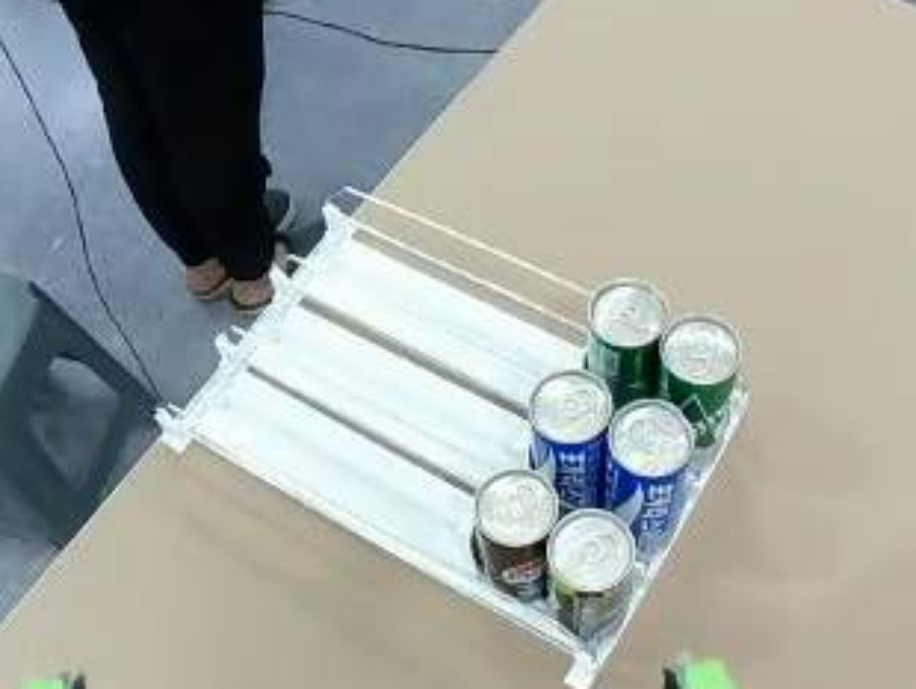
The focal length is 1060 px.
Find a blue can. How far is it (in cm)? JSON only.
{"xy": [648, 445], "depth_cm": 61.7}
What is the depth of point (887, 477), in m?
0.72
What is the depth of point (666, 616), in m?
0.70
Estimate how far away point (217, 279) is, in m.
1.95
